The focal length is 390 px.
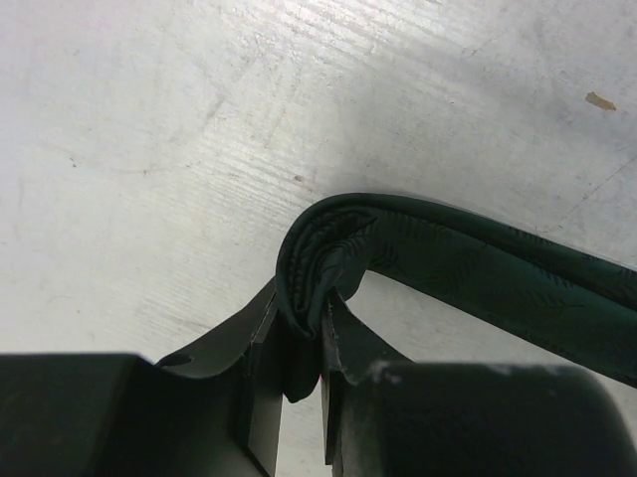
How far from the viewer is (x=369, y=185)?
6.90 inches

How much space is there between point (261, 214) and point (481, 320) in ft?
0.39

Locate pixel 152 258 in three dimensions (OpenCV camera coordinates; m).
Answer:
(-0.087, 0.008, 0.207)

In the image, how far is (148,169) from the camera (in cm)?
18.8

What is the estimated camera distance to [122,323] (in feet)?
0.74

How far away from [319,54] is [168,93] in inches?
2.74

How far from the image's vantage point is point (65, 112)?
7.22 inches

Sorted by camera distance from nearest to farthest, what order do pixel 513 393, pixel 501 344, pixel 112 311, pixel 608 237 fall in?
pixel 513 393 < pixel 608 237 < pixel 501 344 < pixel 112 311

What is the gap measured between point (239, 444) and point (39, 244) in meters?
0.21

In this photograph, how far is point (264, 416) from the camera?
3.41 inches

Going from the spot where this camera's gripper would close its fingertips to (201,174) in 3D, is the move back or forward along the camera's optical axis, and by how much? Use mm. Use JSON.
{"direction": "forward", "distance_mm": 36}

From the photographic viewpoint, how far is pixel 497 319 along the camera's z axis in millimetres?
185

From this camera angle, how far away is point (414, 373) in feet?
0.11

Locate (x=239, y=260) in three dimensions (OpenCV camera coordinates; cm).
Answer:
(-3.9, 0.9, 19.9)

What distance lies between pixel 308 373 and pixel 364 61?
0.398ft

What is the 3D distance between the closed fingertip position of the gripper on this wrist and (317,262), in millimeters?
11

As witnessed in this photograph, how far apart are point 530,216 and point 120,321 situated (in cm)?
22.3

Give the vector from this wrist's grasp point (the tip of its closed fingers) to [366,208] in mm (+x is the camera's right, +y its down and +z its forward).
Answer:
(27, -32, 19)

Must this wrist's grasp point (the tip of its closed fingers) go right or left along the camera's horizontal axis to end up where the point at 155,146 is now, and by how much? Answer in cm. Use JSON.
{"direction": "left", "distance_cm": 7.1}

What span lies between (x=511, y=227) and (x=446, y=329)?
0.197 ft

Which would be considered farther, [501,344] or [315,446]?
[315,446]

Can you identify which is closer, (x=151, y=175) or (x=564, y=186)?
(x=564, y=186)

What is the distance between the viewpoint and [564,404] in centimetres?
3.1

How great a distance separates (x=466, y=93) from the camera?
0.510 ft

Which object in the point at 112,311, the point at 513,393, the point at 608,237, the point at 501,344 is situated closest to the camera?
the point at 513,393

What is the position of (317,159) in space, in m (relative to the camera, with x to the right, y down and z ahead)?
(0.000, -0.037, 0.174)

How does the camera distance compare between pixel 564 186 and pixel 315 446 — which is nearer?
pixel 564 186
